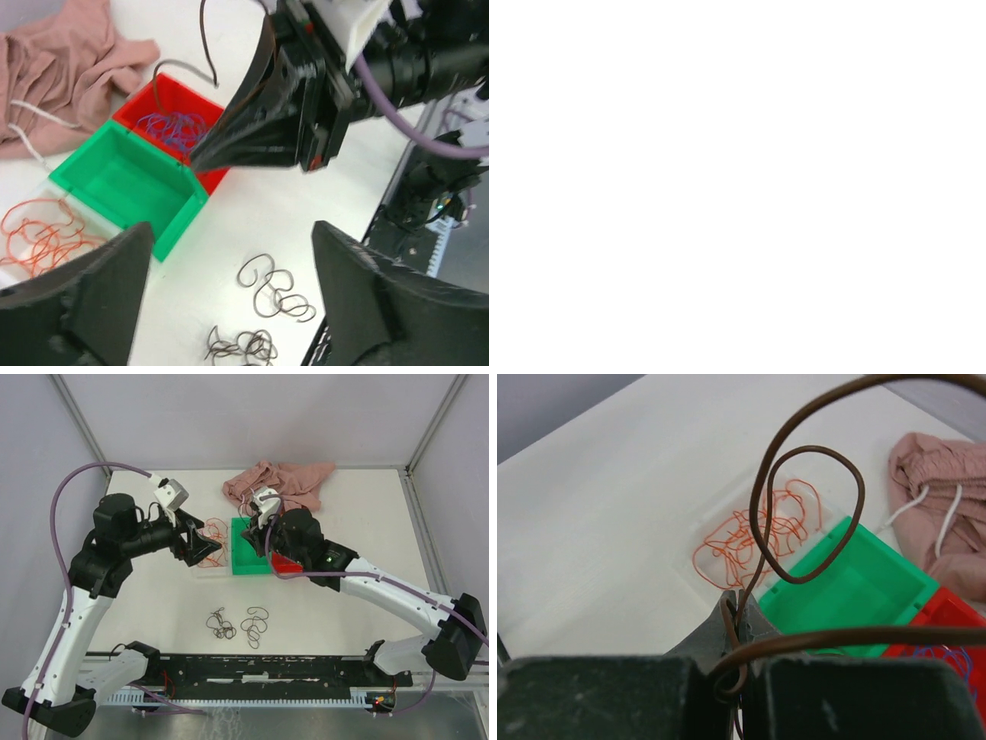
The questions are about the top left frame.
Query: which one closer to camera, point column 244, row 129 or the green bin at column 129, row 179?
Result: Point column 244, row 129.
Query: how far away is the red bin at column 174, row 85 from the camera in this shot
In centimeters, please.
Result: 52.6 cm.
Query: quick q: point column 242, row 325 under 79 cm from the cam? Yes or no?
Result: Yes.
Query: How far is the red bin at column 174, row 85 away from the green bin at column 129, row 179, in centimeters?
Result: 16.7 cm.
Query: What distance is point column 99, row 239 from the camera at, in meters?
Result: 0.462 m.
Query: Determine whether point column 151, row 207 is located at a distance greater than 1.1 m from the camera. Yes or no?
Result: No.
